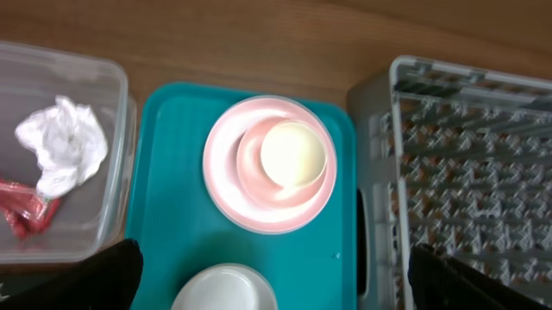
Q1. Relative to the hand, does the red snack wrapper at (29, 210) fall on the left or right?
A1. Should be left.

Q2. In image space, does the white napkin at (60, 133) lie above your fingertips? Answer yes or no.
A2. Yes.

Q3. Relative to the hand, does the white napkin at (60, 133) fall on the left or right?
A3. Should be left.

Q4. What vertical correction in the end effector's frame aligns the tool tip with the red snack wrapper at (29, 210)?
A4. Go 0.110 metres down.

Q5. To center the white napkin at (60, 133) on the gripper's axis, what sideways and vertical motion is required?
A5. Go 0.229 metres left and 0.036 metres down.

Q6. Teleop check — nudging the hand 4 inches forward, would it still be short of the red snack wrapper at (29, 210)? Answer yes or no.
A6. Yes

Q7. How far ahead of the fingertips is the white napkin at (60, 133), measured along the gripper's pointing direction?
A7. Still 0.204 metres.

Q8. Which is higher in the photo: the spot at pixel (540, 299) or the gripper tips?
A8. In the photo, the gripper tips appear higher than the spot at pixel (540, 299).

